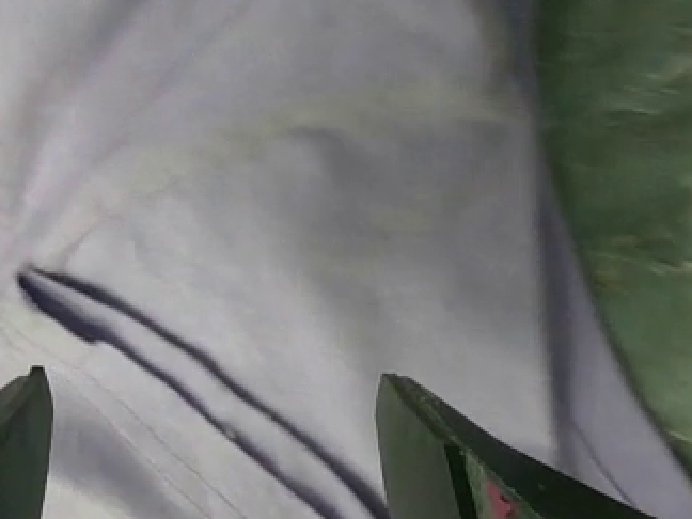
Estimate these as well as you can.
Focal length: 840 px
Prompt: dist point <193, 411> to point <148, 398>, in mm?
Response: 13

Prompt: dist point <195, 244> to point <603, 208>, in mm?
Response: 89

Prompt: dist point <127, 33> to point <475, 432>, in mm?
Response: 119

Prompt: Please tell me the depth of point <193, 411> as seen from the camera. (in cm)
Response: 21.3

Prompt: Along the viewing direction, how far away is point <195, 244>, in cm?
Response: 19.7

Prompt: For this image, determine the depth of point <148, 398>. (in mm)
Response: 216

